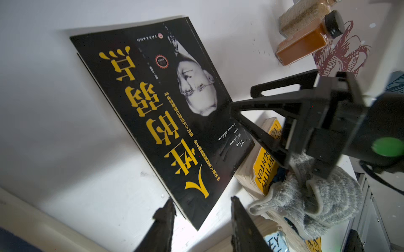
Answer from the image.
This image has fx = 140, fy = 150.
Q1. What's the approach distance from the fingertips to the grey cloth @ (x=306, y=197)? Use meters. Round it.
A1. Around 0.08 meters

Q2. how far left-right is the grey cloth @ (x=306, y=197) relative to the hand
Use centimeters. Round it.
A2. Right: 15 centimeters

